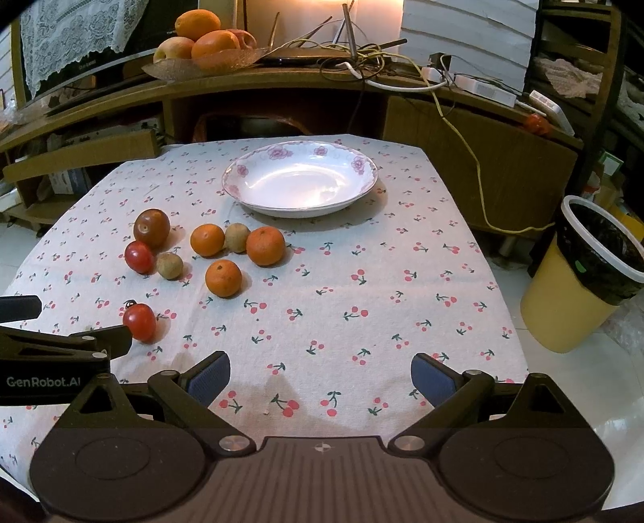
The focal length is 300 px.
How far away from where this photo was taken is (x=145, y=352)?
19.8 cm

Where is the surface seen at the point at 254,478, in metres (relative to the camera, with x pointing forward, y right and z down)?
(0.045, -0.013, 0.035)

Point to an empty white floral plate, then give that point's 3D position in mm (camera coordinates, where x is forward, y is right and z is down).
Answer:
(300, 178), at (365, -31, -134)

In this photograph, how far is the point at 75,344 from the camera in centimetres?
10.5

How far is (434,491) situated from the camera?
4.0cm

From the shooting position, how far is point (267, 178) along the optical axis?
363 mm

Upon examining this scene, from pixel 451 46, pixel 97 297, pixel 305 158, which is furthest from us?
pixel 451 46

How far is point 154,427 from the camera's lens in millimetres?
54

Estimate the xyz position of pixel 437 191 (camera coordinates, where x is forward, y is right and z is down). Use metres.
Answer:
(0.368, 0.151, -0.123)

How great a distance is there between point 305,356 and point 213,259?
13.7cm

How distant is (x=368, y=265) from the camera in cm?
26.7

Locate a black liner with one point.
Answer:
(584, 278)

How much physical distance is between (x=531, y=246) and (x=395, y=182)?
0.553 metres

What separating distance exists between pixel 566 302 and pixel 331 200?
0.501m

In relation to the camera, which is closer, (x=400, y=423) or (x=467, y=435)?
(x=467, y=435)

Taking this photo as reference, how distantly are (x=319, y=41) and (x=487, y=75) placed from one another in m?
0.456

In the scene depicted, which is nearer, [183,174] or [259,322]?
[259,322]

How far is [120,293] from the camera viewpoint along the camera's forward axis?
0.235 m

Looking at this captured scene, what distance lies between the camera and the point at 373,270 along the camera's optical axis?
263 mm
